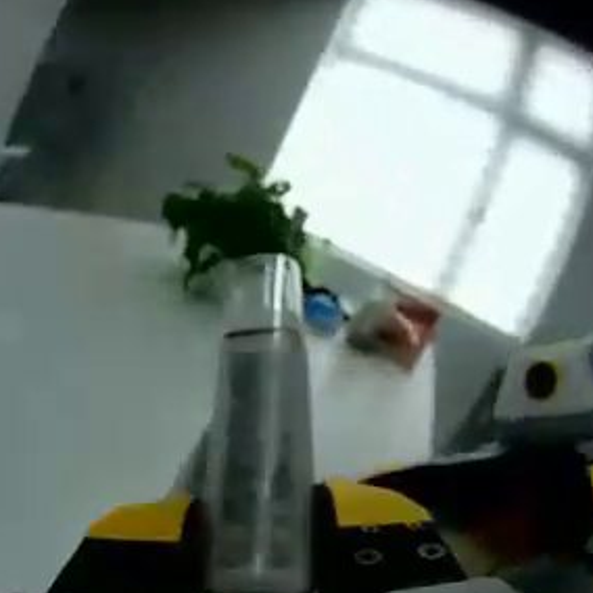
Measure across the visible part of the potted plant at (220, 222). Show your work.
Physical span ≈ 28.0 cm
Edges: (175, 233), (287, 208)
Apparent span = √((287 - 175)² + (233 - 208)²) = 115 px
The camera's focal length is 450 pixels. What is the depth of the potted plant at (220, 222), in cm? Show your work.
Depth = focal length · physical span / apparent span = 450 · 28.0 / 115 = 109.6 cm
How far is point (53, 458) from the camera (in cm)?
37.2
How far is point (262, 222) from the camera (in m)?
1.011
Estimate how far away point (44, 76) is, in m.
3.184
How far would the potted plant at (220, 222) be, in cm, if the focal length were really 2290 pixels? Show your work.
Depth = focal length · physical span / apparent span = 2290 · 28.0 / 115 = 557.6 cm
